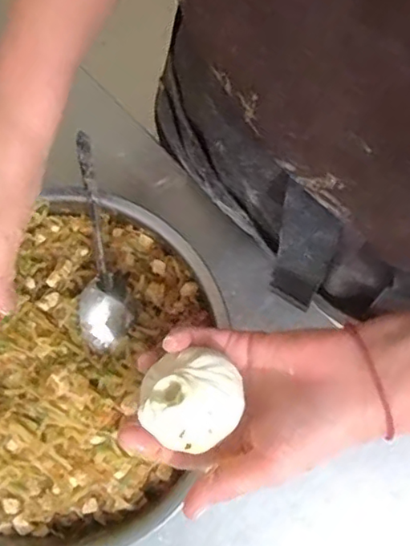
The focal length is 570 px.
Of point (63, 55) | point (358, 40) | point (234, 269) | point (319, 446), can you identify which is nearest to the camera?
point (358, 40)

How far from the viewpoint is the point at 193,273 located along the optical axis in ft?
1.40

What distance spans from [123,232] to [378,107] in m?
0.27

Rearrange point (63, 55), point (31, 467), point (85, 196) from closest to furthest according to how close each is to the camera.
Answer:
point (63, 55)
point (31, 467)
point (85, 196)

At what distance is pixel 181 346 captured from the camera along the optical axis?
0.32 meters

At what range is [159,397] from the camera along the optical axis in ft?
1.01

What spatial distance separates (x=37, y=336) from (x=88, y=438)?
7.7cm

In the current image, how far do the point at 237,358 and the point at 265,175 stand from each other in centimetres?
10.8

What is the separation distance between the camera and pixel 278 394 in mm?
320

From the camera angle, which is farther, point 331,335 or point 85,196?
point 85,196

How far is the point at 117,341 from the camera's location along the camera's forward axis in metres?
0.41

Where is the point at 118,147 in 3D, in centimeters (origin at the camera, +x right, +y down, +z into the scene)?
(-7.7, -11.2, 51.5)

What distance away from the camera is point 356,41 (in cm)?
19.0

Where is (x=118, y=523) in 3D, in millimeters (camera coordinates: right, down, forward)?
(-61, 177, 412)

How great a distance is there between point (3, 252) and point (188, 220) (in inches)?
7.58

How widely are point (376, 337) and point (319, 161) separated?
0.399ft

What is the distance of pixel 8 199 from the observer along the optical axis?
0.34 metres

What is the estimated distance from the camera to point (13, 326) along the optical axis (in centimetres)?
39.4

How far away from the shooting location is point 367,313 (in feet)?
1.19

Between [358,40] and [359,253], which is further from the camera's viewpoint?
[359,253]

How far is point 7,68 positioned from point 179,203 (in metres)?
0.21

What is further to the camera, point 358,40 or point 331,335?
point 331,335

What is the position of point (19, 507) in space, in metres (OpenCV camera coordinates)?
(-0.130, 0.165, 0.410)
